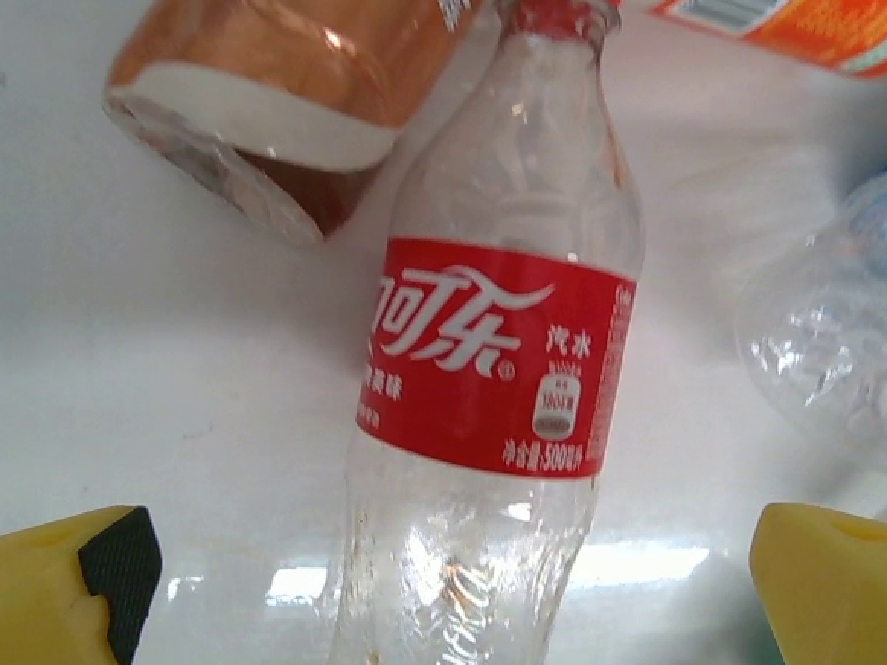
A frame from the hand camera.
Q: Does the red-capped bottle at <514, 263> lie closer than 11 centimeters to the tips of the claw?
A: yes
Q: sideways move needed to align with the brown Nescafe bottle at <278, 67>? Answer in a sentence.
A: To line the gripper up with the brown Nescafe bottle at <278, 67>, it needs to move 3.1 centimeters to the left.
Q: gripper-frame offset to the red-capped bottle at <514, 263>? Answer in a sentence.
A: The gripper should go 1.2 centimeters to the right, 2.9 centimeters up and 4.3 centimeters forward.
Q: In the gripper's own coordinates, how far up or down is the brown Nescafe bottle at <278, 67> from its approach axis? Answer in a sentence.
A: In the eye-in-hand camera, the up/down gap between the gripper's aim and the brown Nescafe bottle at <278, 67> is 6.5 centimeters up.
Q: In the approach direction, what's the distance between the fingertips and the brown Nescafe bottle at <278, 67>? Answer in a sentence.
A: Counting only the direction the gripper points, the brown Nescafe bottle at <278, 67> is ahead of the jaw tips by 4.5 centimeters.
